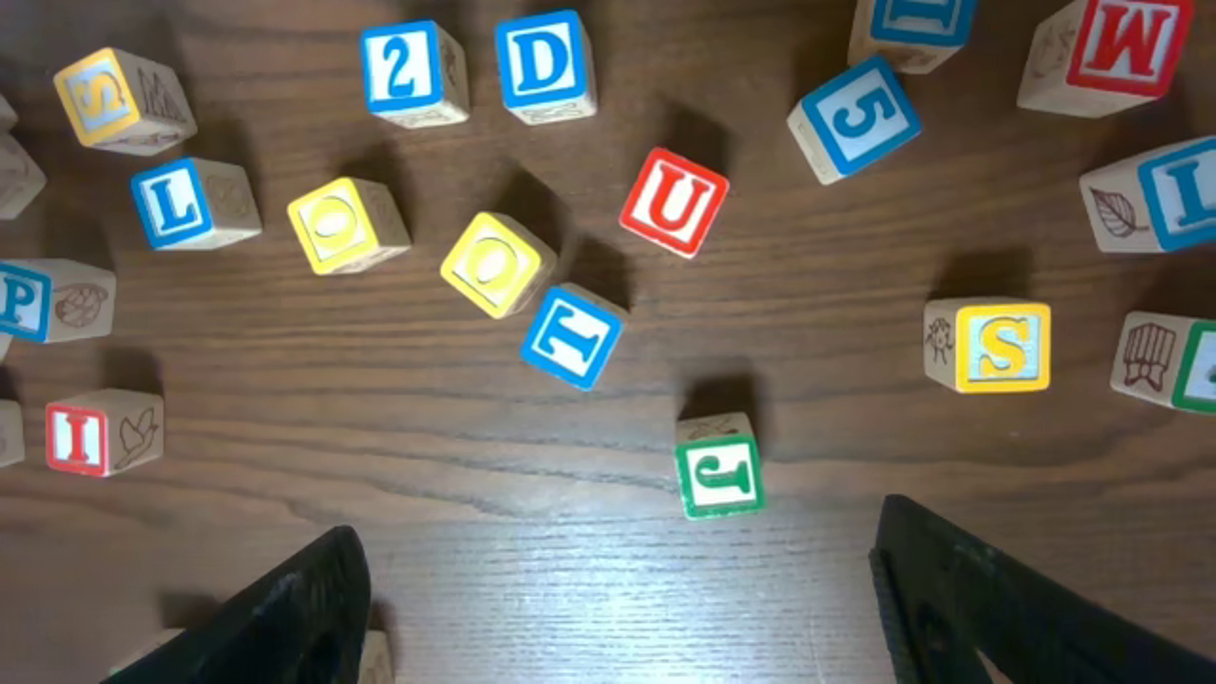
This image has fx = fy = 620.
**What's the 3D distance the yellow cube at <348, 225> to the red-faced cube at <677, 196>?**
Approximately 124 millimeters.

